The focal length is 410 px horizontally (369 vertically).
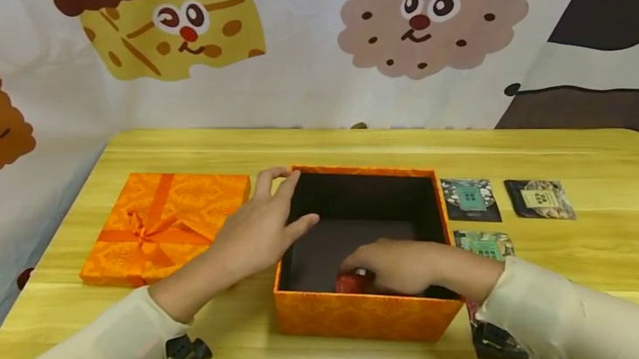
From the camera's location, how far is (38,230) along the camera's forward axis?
619 mm

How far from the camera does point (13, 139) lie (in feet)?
1.742

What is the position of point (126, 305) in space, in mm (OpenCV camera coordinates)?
(-170, 122, 371)

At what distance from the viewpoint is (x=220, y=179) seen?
649 mm

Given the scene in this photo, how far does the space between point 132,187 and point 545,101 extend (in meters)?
0.727

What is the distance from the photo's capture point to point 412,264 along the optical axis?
40.6cm

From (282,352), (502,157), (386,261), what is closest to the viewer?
(386,261)

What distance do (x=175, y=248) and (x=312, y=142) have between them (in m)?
0.326

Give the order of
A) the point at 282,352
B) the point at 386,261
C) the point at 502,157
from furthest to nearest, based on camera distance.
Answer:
1. the point at 502,157
2. the point at 282,352
3. the point at 386,261

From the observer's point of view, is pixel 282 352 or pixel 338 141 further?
pixel 338 141

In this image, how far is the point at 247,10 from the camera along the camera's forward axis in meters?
0.548

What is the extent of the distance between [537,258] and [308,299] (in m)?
0.368

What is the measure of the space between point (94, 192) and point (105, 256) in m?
0.166

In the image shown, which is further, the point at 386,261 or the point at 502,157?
the point at 502,157

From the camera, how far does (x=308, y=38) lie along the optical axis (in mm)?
587

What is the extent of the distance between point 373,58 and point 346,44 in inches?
2.32

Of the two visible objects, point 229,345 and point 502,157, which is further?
point 502,157

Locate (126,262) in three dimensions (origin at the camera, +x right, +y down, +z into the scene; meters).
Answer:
(-0.250, 0.118, 0.540)

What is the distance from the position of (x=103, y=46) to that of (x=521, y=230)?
2.308ft

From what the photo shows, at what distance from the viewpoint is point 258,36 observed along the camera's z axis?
1.928 ft

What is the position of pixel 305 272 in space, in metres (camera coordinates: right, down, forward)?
(-0.019, 0.142, 0.587)

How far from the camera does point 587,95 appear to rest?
730 mm

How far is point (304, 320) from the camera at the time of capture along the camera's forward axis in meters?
0.472
